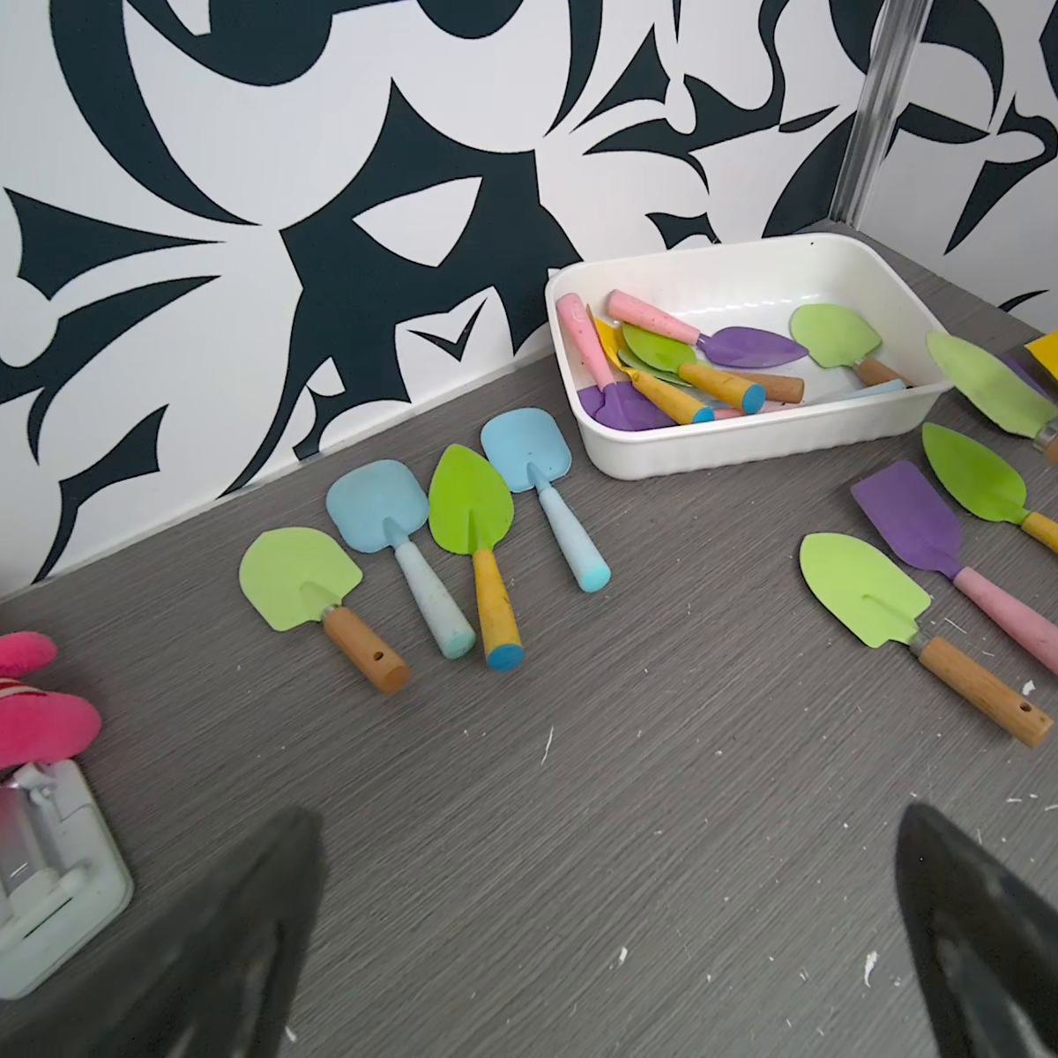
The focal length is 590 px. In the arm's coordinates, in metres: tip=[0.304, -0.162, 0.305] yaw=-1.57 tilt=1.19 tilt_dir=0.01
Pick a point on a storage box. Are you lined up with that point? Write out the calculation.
Storage box: at (740, 438)
Going straight down, the gripper lands at: (609, 1000)
Gap right in the image ~ 0.116 m
Gap up in the image ~ 0.338 m
Image right, in the arm's axes = (cos(yaw), sin(yaw)) = (cos(-1.57), sin(-1.57)) = (0.001, -1.000)
Image up, in the arm's axes = (-sin(yaw), cos(yaw)) = (1.000, 0.001)
Move = gap right * image right + gap up * image up = 0.116 * (0.001, -1.000) + 0.338 * (1.000, 0.001) = (0.338, -0.116) m
New position = tip + move = (0.304, -0.162) + (0.338, -0.116) = (0.642, -0.278) m
Length of the move = sqrt(0.338**2 + (-0.116)**2) = 0.357 m
Lined up (within 0.02 m)? 0.357 >= 0.02, so no
